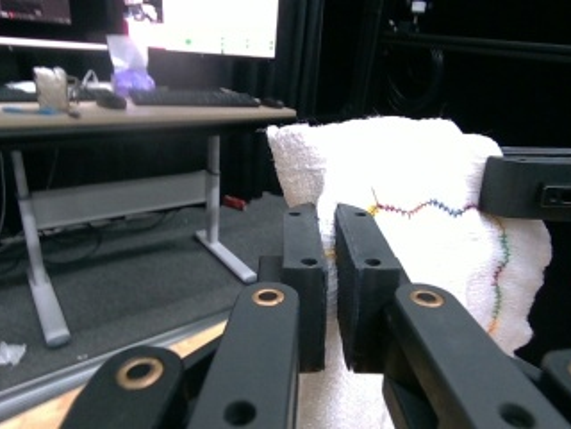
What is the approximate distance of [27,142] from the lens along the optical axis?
0.838 metres

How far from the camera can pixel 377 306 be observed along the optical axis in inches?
3.02

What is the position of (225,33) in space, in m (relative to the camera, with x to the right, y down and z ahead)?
(-0.225, -0.682, 1.454)

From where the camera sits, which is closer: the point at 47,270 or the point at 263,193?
the point at 47,270

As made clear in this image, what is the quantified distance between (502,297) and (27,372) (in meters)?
1.392

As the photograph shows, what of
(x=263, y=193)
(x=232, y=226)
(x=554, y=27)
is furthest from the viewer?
(x=263, y=193)

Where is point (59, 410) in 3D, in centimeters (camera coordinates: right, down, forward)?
(-22.7, 19.6, 38.6)

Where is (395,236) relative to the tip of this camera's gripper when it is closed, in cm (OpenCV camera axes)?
(3.2, 0.1, 3.2)

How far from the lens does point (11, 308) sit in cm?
140.2

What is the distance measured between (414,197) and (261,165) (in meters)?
2.382

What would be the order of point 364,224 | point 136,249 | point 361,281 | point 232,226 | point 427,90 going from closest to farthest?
point 361,281, point 364,224, point 427,90, point 136,249, point 232,226

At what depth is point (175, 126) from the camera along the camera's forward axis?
1.034 meters

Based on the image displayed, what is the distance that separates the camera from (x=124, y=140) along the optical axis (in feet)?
3.199

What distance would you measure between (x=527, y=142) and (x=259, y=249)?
126.7 centimetres

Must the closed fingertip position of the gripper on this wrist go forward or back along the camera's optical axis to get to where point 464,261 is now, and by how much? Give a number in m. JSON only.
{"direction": "forward", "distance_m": 0.044}

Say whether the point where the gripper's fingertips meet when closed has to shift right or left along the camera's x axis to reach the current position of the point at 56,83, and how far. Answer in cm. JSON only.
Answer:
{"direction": "left", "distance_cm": 61.4}

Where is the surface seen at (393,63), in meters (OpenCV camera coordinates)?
(0.387, -0.541, 1.386)

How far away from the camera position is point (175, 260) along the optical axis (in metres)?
1.800

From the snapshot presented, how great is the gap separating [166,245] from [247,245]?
0.398 m

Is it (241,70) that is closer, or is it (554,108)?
(554,108)

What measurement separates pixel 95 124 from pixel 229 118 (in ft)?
1.181

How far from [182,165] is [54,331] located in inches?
42.79

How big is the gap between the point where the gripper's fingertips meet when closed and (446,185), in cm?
7.5

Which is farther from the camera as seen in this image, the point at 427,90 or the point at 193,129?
the point at 427,90

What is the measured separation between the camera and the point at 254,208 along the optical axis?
2454 mm

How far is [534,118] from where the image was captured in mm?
1059

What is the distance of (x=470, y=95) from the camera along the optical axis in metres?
1.205
